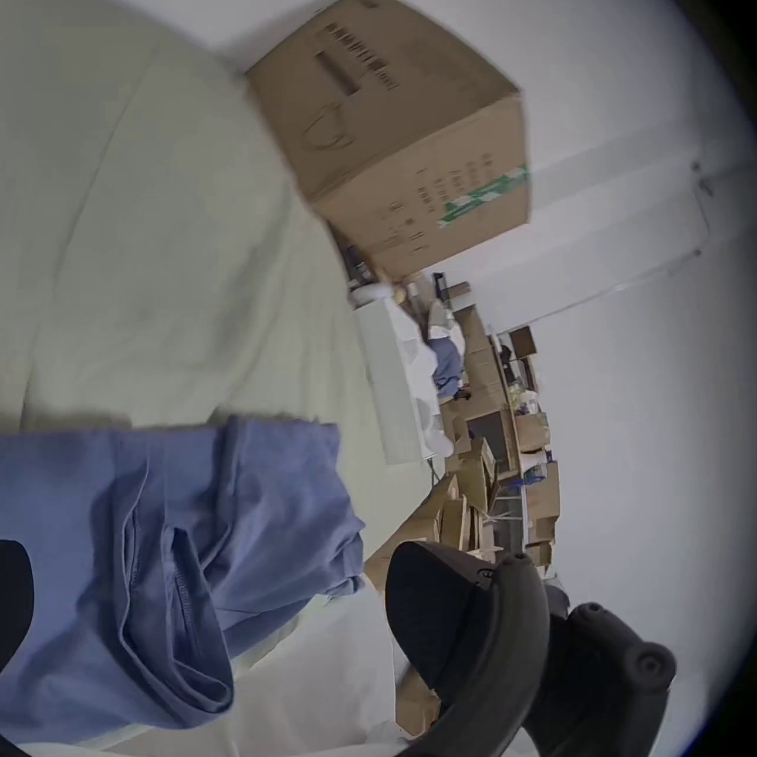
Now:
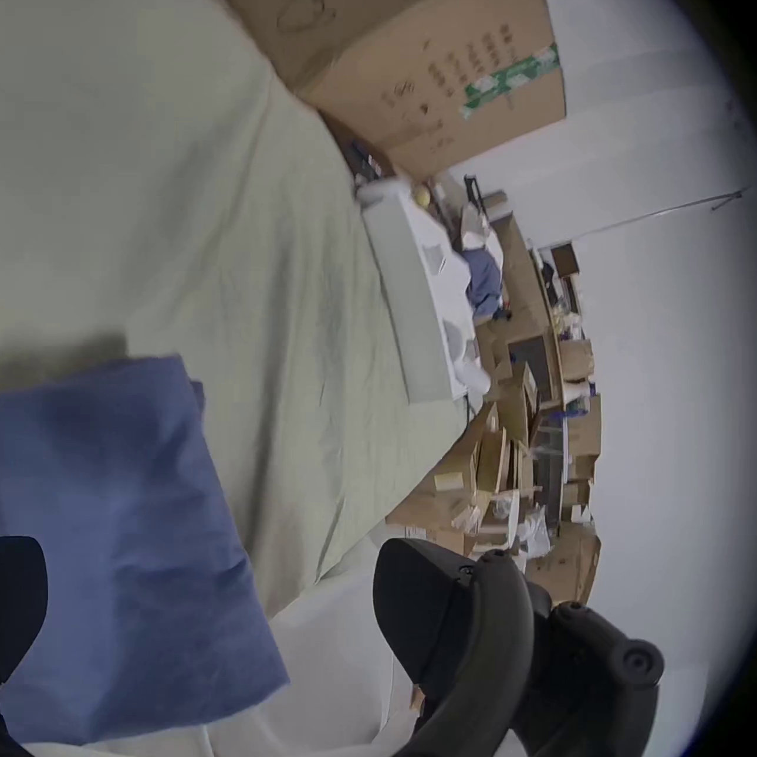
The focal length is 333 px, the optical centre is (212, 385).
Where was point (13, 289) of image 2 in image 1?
[145, 342]
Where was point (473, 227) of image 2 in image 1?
[439, 320]
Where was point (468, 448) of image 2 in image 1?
[431, 514]
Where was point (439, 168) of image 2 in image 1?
[414, 269]
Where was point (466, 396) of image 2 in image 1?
[431, 462]
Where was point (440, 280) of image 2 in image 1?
[414, 367]
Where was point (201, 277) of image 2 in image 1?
[260, 355]
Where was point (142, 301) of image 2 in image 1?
[227, 369]
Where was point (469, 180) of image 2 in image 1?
[438, 276]
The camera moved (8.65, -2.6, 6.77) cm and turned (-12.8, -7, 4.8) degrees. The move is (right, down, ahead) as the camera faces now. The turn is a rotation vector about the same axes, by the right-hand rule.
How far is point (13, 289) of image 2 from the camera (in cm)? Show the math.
Same point in image 1: (145, 342)
Lens distortion: too large to triangulate
Depth: about 15.9 cm
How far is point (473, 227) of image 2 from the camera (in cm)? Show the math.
Same point in image 1: (439, 320)
Lens distortion: too large to triangulate
Depth: about 60.9 cm
